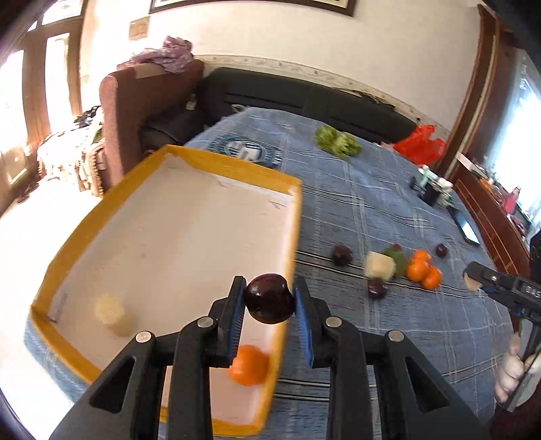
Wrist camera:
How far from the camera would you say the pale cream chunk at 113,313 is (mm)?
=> ~121 millimeters
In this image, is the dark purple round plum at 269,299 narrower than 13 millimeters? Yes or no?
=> no
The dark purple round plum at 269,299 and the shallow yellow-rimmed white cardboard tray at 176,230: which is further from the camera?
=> the shallow yellow-rimmed white cardboard tray
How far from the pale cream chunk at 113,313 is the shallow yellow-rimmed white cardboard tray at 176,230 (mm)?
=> ~131 millimeters
